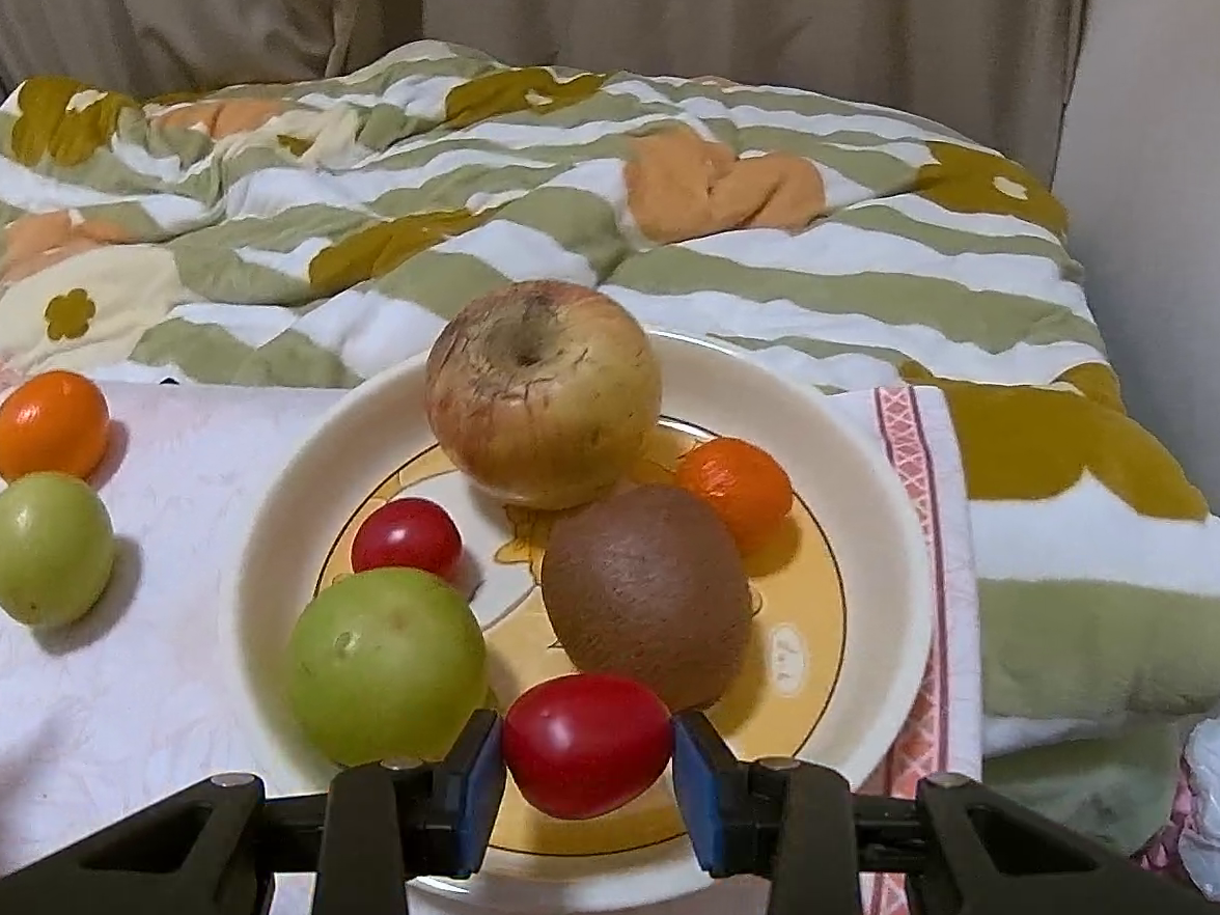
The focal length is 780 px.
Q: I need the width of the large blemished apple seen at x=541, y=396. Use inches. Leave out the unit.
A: 2.8
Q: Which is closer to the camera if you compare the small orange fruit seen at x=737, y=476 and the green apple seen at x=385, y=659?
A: green apple
